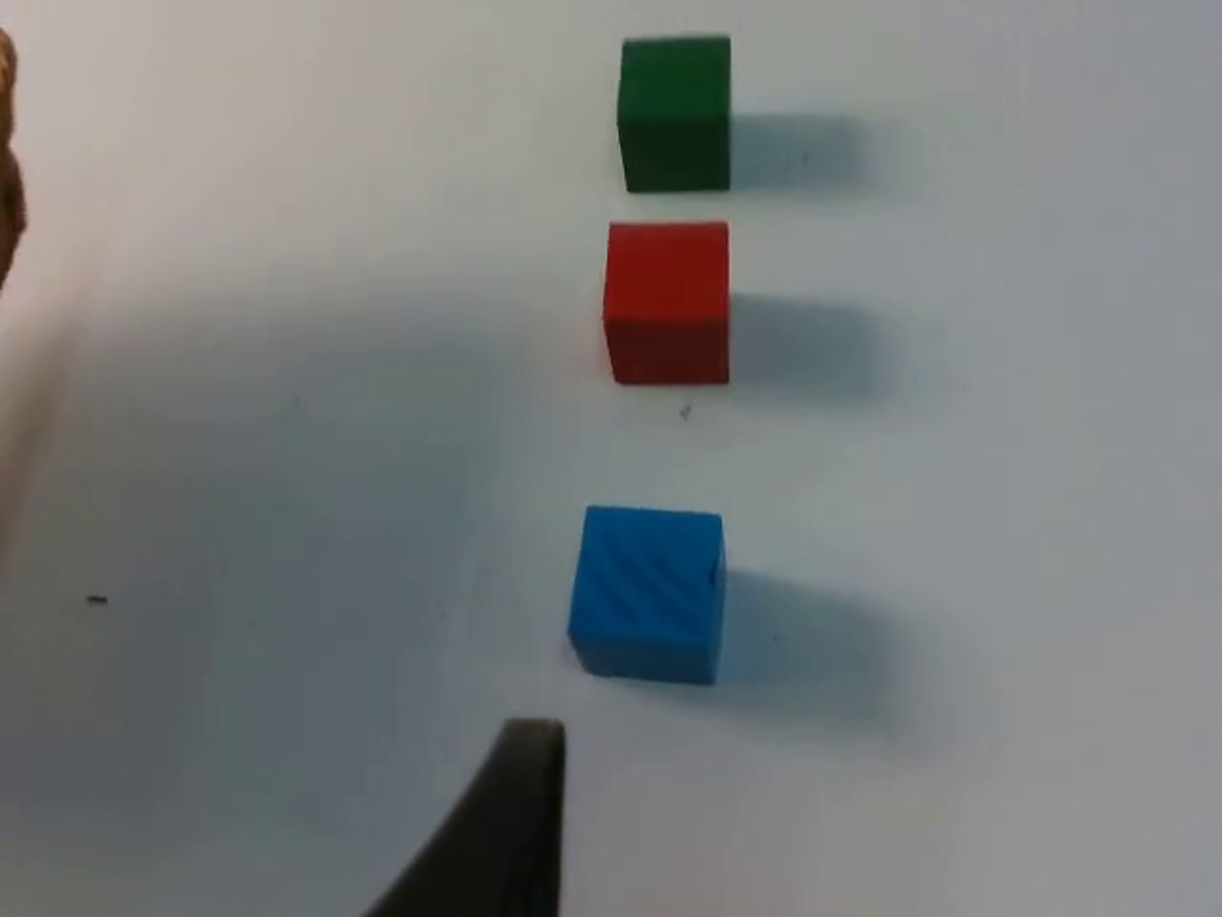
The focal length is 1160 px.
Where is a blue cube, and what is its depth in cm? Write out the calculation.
Pixel: (652, 564)
Endpoints: (641, 677), (654, 510)
Size in pixels = sqrt((654 - 641)^2 + (677 - 510)^2) = 168 px
Actual size: about 6.2 cm
Distance from the camera = focal length * actual size / size in pixels = 1160 * 6.2 / 168 = 42.8 cm
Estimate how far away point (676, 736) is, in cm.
42.4
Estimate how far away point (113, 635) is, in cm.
47.1
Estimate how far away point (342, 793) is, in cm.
42.9
